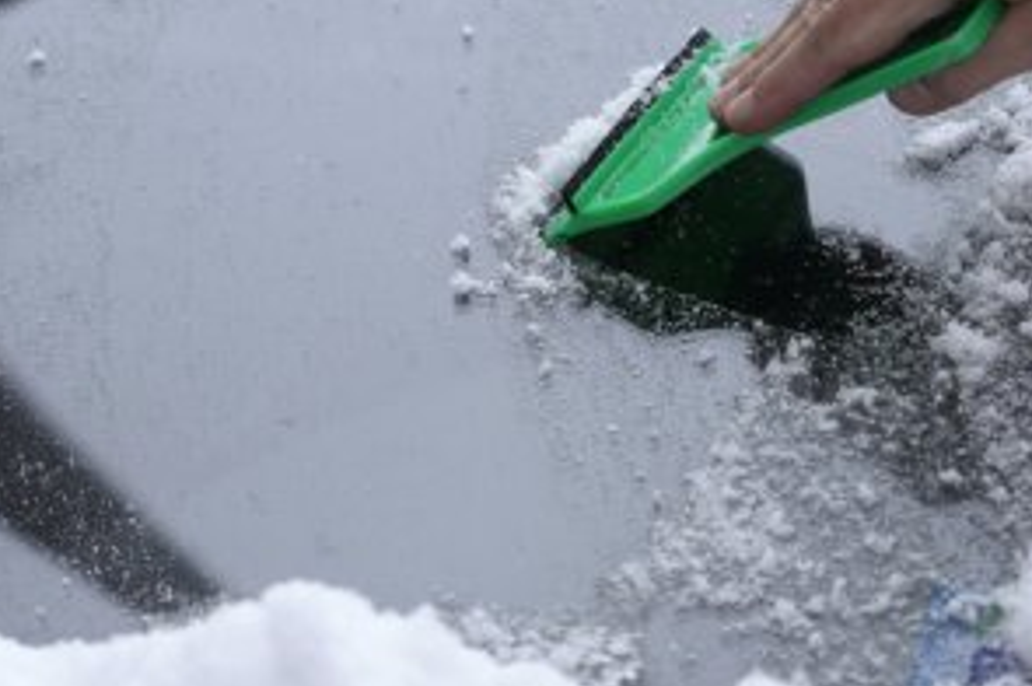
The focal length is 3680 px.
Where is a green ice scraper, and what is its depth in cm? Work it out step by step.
Position in the image: (718, 155)
Endpoints: (543, 229), (1005, 8)
Size in pixels = √((1005 - 543)² + (229 - 8)²) = 512 px
Actual size ≈ 19.9 cm
Depth = focal length × actual size / size in pixels = 3680 × 19.9 / 512 = 143.0 cm
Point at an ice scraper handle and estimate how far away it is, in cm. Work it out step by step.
Position in the image: (911, 57)
Endpoints: (771, 131), (1005, 5)
Size in pixels = √((1005 - 771)² + (131 - 5)²) = 266 px
Actual size ≈ 10.1 cm
Depth = focal length × actual size / size in pixels = 3680 × 10.1 / 266 = 139.7 cm
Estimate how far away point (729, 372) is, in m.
1.37
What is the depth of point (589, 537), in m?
1.31
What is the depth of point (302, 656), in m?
1.28
